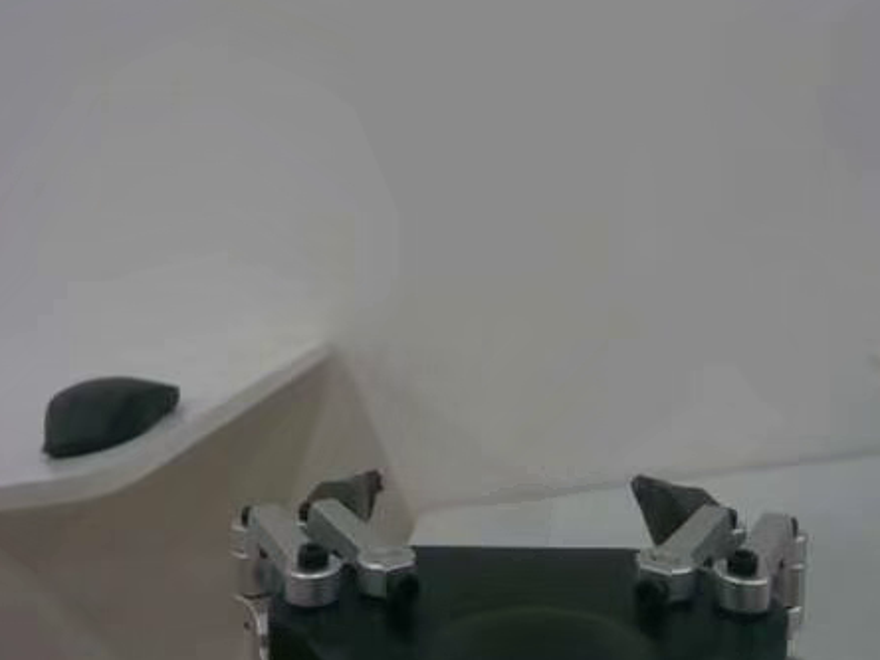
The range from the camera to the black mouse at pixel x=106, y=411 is 42.5cm.
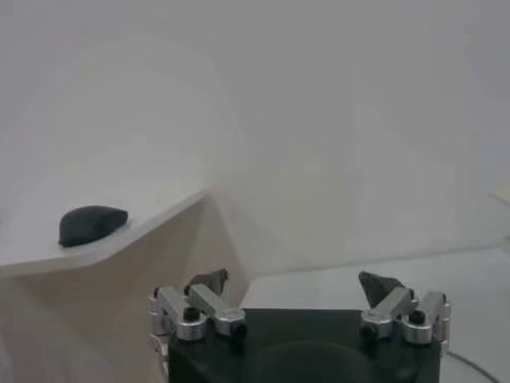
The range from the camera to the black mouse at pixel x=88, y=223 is 42.9cm.
